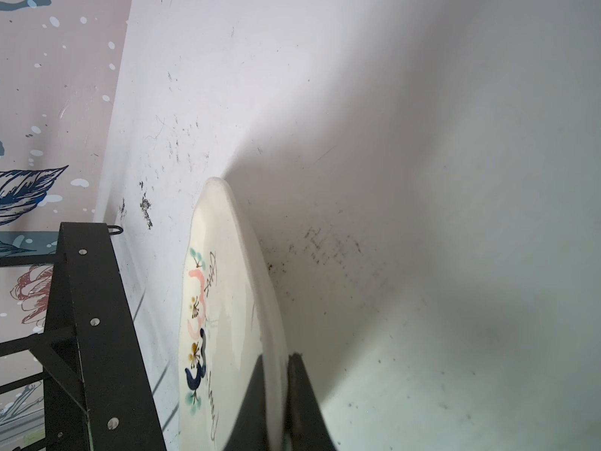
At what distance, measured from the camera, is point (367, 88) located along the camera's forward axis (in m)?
0.125

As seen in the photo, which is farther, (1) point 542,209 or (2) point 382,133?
(2) point 382,133

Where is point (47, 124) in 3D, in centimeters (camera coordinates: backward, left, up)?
(-38.3, 42.1, 15.7)

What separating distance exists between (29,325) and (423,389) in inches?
32.80

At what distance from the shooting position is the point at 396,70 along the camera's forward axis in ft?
0.382

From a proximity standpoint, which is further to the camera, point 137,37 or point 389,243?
point 137,37

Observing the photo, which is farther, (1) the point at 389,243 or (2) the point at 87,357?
(2) the point at 87,357

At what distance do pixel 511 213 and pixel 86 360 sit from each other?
32.6cm

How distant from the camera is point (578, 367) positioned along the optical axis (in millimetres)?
84

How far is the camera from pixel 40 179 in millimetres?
416

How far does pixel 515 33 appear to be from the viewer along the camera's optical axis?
0.301ft

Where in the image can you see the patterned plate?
(228,312)

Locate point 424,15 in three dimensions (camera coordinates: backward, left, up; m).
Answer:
(-0.110, -0.051, 0.083)

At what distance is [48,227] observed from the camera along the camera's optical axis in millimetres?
462

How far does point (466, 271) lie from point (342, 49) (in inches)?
4.51

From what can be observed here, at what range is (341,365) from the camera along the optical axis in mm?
132

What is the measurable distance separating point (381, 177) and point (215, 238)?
0.123 metres

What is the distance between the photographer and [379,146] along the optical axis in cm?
12.1
